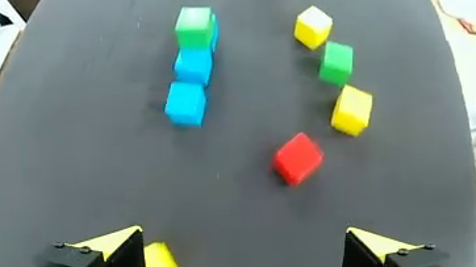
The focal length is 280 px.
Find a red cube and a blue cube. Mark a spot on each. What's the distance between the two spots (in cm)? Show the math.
Red cube: pixel (299, 158), depth ~ 23.2 cm
Blue cube: pixel (187, 99), depth ~ 25.4 cm
Gap across the image ~ 11.3 cm
Depth gap = 25.4 - 23.2 = 2.2 cm
Straight-line distance = sqrt(gap across the image**2 + depth gap**2) = sqrt(11.3**2 + 2.2**2) = 11.5 cm
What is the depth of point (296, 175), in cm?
22.6
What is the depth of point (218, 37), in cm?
31.3
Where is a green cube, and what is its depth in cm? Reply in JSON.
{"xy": [337, 65], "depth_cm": 26.4}
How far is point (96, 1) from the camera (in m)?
0.348
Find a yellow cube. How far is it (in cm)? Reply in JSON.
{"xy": [351, 115], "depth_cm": 24.4}
